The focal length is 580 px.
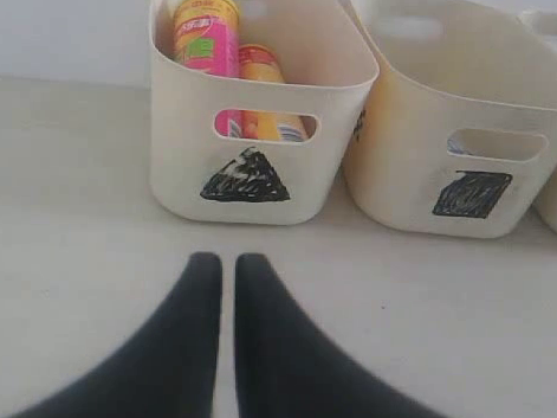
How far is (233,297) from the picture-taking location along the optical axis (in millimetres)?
107

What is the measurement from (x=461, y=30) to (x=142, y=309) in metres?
0.464

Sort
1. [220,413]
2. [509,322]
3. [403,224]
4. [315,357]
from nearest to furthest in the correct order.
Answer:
[315,357], [220,413], [509,322], [403,224]

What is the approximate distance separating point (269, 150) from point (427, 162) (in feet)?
0.437

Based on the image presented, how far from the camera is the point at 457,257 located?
1.711 ft

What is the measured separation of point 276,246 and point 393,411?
16.51 inches

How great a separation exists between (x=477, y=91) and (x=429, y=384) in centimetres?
34.7

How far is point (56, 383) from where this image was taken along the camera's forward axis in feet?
1.156

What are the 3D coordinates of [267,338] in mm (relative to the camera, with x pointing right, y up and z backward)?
(-2, -18, -83)

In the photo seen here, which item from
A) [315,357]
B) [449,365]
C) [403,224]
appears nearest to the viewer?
[315,357]

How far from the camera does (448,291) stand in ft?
1.594

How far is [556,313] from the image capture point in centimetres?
49.4

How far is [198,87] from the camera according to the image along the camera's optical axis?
15.36 inches

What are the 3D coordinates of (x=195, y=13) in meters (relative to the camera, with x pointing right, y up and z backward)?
(-0.079, 0.187, -0.543)

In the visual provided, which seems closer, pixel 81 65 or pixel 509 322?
pixel 509 322

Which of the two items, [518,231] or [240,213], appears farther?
[518,231]

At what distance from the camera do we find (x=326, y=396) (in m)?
0.068

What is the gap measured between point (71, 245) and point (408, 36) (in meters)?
0.436

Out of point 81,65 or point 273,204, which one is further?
point 81,65

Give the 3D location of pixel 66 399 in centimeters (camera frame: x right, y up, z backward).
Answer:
(-2.3, -2.1, -6.5)

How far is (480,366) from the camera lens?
17.04 inches

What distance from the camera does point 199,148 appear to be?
0.430 metres

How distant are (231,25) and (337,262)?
9.75 inches
